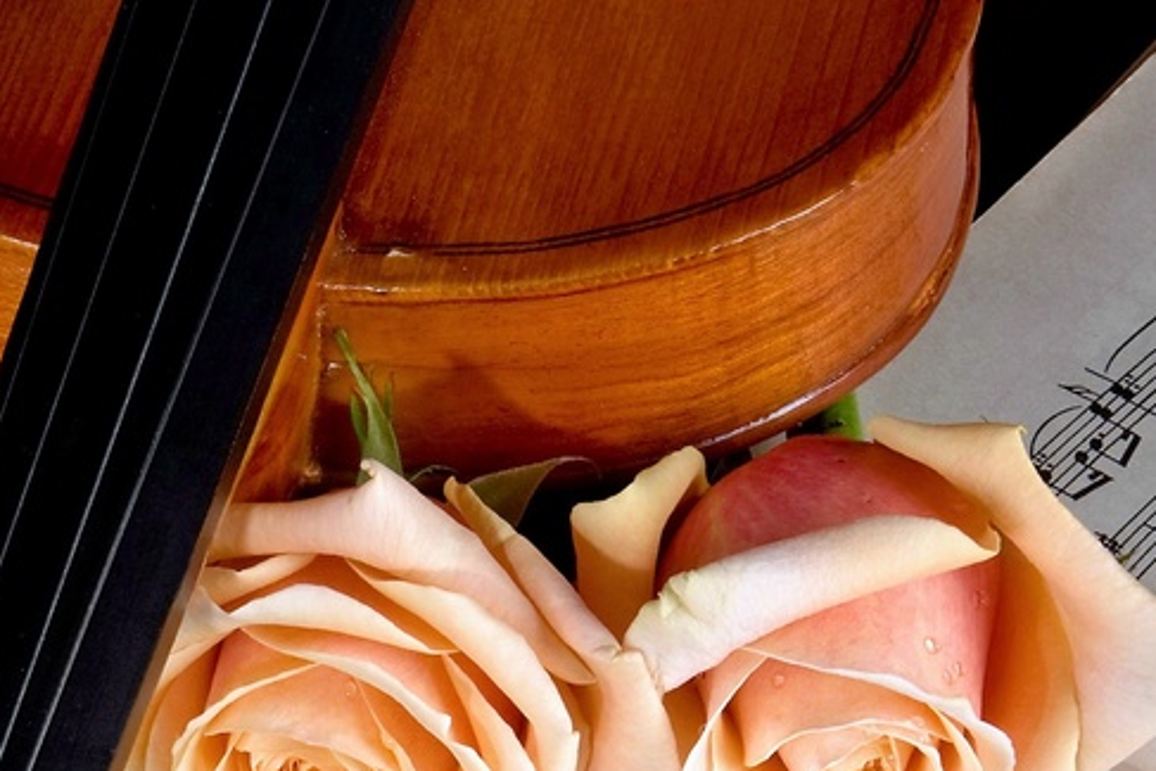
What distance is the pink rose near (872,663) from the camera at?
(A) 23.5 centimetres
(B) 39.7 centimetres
(B) 39.7 centimetres
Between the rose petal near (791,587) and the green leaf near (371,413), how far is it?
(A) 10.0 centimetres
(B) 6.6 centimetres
(B) 6.6 centimetres
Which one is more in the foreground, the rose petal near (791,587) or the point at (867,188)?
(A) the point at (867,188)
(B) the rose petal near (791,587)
(B) the rose petal near (791,587)
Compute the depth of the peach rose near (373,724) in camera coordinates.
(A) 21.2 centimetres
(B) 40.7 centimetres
(B) 40.7 centimetres
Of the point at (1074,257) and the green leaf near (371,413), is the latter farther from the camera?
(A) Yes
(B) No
(B) No
